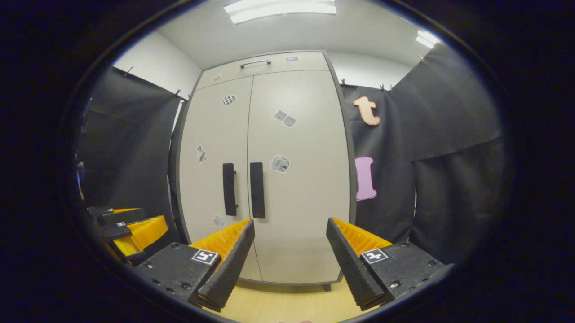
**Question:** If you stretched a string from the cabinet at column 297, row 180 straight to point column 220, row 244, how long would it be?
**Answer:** 26.3 centimetres.

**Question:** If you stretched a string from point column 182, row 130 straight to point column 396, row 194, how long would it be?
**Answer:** 128.4 centimetres.

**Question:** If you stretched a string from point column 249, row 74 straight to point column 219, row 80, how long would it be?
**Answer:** 12.5 centimetres.

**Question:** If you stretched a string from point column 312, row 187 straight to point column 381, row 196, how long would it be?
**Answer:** 79.4 centimetres.

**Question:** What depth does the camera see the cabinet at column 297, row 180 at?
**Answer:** 33.8 centimetres.

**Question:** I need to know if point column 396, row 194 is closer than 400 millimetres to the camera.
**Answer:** Nope.

